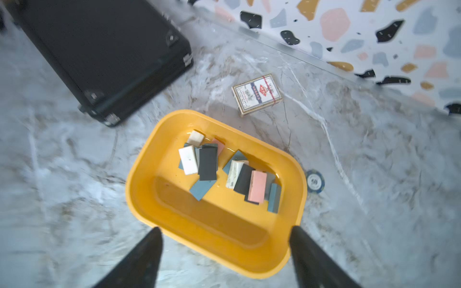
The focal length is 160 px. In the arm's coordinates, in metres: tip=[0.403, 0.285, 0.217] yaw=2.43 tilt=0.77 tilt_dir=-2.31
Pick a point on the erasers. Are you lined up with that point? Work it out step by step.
Erasers: pixel (208, 163)
Going straight down, the gripper lands at: (225, 211)
Gap right in the image ~ -0.028 m
Gap up in the image ~ 0.068 m
Image right, in the arm's axes = (cos(yaw), sin(yaw)) = (cos(2.43), sin(2.43)) = (-0.757, 0.653)
Image up, in the arm's axes = (-sin(yaw), cos(yaw)) = (-0.653, -0.757)
Move = gap right * image right + gap up * image up = -0.028 * (-0.757, 0.653) + 0.068 * (-0.653, -0.757) = (-0.023, -0.070) m
Goal = tip + move = (0.403, 0.285) + (-0.023, -0.070) = (0.380, 0.215) m
Length of the move = sqrt((-0.023)**2 + (-0.070)**2) = 0.074 m
Lined up (within 0.02 m)? 0.074 >= 0.02, so no
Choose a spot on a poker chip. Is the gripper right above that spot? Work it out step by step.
Poker chip: pixel (315, 181)
Going straight down, the gripper lands at: (225, 211)
Gap right in the image ~ 0.165 m
Gap up in the image ~ 0.049 m
Image right, in the arm's axes = (cos(yaw), sin(yaw)) = (cos(2.43), sin(2.43)) = (-0.757, 0.653)
Image up, in the arm's axes = (-sin(yaw), cos(yaw)) = (-0.653, -0.757)
Move = gap right * image right + gap up * image up = 0.165 * (-0.757, 0.653) + 0.049 * (-0.653, -0.757) = (-0.157, 0.071) m
Goal = tip + move = (0.403, 0.285) + (-0.157, 0.071) = (0.246, 0.356) m
Length of the move = sqrt((-0.157)**2 + 0.071**2) = 0.172 m
Lined up (within 0.02 m)? 0.172 >= 0.02, so no
